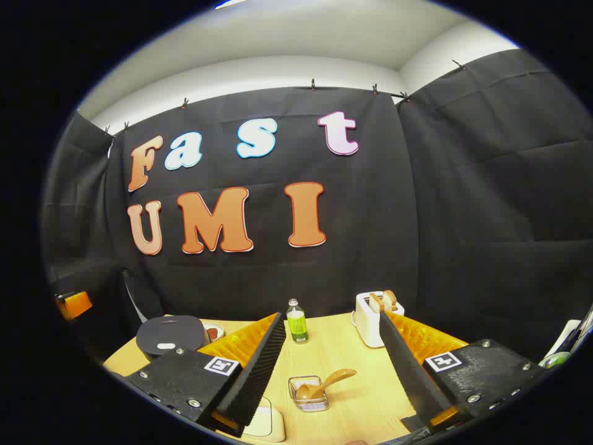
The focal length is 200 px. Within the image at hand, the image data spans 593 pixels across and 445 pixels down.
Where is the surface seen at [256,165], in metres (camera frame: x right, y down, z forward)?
(-0.194, -0.302, 0.883)

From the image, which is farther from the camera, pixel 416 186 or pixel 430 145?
pixel 416 186

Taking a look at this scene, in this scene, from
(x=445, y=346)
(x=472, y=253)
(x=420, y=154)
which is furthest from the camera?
(x=420, y=154)

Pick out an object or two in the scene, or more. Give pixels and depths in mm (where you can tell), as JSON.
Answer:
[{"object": "wooden table", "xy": [357, 402]}, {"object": "small bowl", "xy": [214, 332], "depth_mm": 689}, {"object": "green-labelled bottle", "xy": [296, 321], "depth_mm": 617}, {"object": "rice cooker", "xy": [173, 337]}, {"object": "small wire chopstick holder", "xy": [310, 403]}, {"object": "wooden spoon", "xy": [327, 382]}]

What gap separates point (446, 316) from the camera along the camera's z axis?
64.4cm

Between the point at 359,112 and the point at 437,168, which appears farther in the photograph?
the point at 359,112

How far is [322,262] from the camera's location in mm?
892

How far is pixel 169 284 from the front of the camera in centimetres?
88.1

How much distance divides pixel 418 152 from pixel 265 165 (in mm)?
806

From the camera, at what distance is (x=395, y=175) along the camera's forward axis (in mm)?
894

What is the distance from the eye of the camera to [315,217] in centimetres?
88.9

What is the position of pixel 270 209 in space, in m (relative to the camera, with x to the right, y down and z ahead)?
(-0.117, -0.068, 0.885)

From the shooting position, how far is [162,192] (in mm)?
871

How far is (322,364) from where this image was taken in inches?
18.24

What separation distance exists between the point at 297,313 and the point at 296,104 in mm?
1114

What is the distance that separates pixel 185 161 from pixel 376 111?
3.593ft

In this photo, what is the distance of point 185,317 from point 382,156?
1162 mm

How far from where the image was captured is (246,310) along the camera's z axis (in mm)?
883
